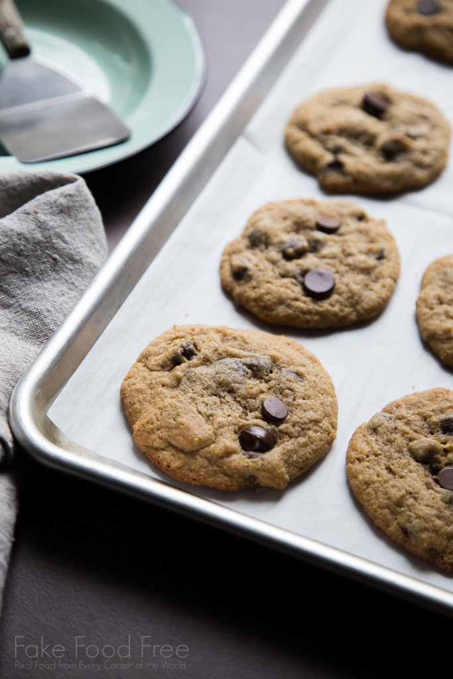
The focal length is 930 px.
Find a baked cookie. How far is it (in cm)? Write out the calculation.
Position in the image: (229, 406)
Edge pixels: (121, 390), (335, 423)
Size in the image = sqrt((335 - 121)^2 + (423 - 390)^2) = 217 px
Real size: about 7.3 cm
Distance = focal length * real size / size in the image = 930 * 7.3 / 217 = 31.3 cm
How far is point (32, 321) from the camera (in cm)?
32.4
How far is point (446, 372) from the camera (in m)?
0.336
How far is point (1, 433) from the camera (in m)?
0.294
